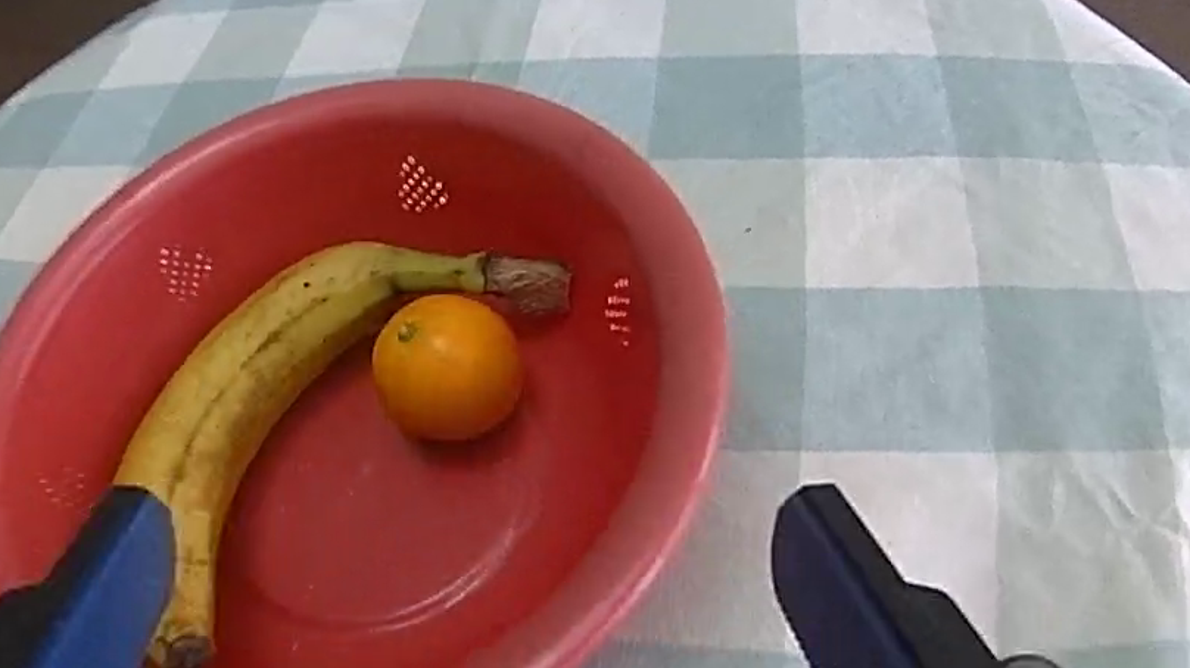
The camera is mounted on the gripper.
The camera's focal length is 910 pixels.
If you were aiming the camera, would you swing it left or right to put the banana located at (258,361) dead centre?
left
When shrinking the frame from the right edge only, which survives the crop longest, the orange located at (446,367) or the banana?
the banana
